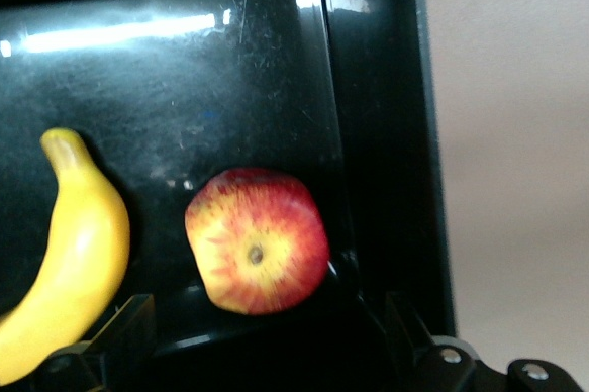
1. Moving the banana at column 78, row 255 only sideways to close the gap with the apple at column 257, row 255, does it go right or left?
right
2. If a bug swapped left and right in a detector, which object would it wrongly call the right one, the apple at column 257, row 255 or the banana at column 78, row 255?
the banana
